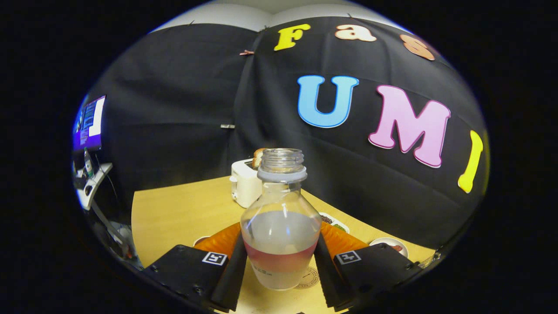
Order the bottle seen at column 281, row 226 and the desk seen at column 183, row 213 by distance to the camera: which is closest?
A. the bottle
B. the desk
A.
Based on this photo, what's the distance between the bottle seen at column 281, row 226 and the plate seen at column 335, row 221?
A. 45.4 centimetres
B. 21.3 centimetres
C. 10.0 centimetres
A.
How much distance separates the camera from the white toaster seen at column 245, row 183?
A. 44.0 centimetres
B. 92.3 centimetres
A.
